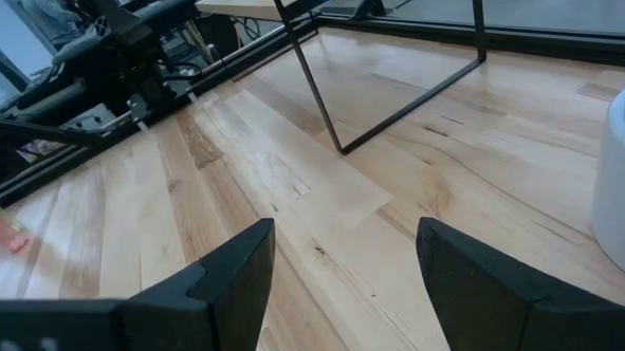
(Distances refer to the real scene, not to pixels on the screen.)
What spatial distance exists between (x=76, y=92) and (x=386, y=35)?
907 mm

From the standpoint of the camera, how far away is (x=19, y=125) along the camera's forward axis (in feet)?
2.009

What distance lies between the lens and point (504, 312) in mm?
64

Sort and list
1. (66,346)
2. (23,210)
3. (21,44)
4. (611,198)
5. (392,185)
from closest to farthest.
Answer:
(66,346), (611,198), (392,185), (23,210), (21,44)

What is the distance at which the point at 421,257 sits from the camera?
10.1 centimetres

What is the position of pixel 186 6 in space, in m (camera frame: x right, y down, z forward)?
(-0.379, -0.509, 1.029)

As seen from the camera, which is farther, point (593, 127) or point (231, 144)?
point (231, 144)

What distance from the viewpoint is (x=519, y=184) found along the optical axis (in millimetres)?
239

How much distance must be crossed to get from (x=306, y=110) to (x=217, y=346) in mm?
412

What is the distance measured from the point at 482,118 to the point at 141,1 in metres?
1.133

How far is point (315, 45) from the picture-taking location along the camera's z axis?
25.67 inches

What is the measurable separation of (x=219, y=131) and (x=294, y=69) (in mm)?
181

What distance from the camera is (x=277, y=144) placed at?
1.363 feet

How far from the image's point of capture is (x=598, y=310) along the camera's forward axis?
0.150 feet

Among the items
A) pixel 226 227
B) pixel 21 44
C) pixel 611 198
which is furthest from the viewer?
pixel 21 44

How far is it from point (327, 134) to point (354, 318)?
0.223 m

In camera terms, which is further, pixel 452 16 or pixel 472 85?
pixel 452 16

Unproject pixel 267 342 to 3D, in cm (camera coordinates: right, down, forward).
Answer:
(-2.9, 10.7, 22.2)

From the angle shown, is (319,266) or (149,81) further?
(149,81)

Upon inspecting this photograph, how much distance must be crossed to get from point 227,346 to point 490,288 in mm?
53

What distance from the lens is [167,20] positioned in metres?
1.020

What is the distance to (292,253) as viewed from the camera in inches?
10.69

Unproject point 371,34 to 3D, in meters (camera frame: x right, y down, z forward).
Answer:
(0.102, -0.244, 0.589)
